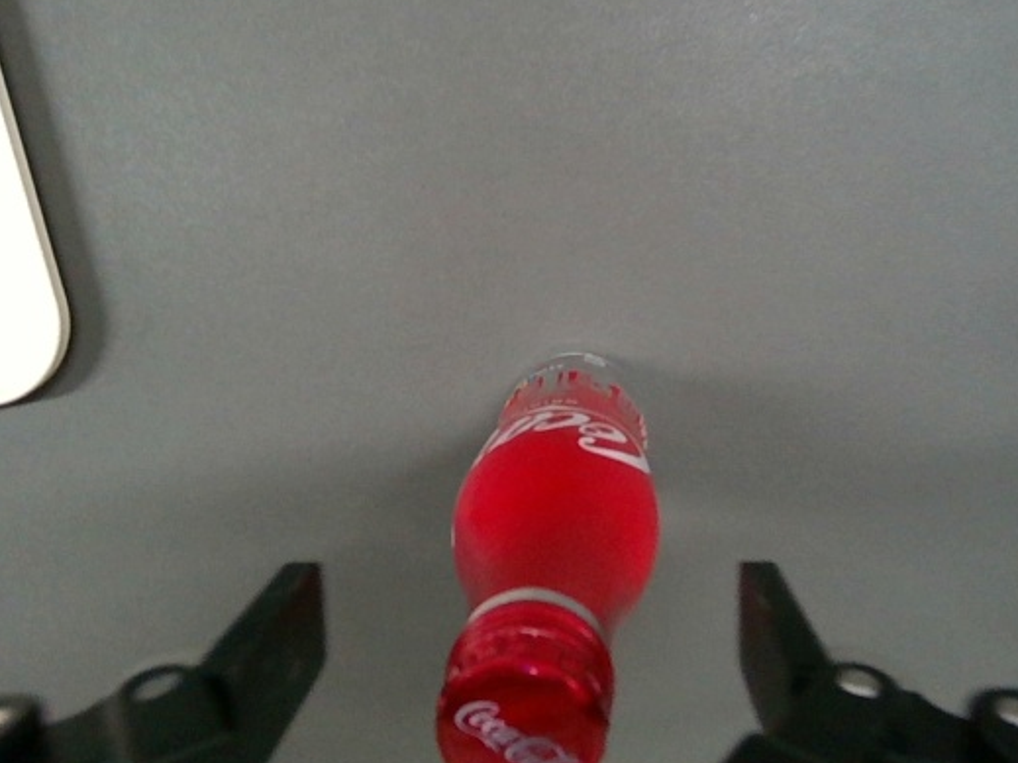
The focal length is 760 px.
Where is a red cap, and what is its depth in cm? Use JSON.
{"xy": [528, 687], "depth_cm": 11.9}
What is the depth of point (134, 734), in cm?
8.8
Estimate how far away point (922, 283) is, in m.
0.28
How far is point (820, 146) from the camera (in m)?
0.28
